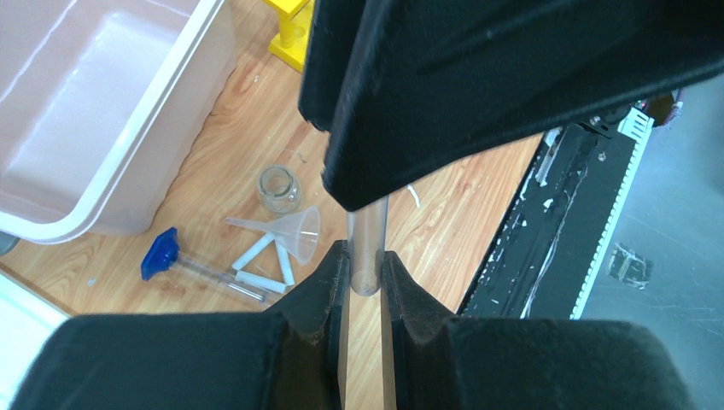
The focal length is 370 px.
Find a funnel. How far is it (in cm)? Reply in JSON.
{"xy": [294, 228], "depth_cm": 39.7}
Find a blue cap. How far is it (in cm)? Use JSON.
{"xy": [161, 255], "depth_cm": 35.9}
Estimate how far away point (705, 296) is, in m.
0.462
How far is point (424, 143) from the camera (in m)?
0.073
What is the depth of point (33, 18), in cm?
37.5
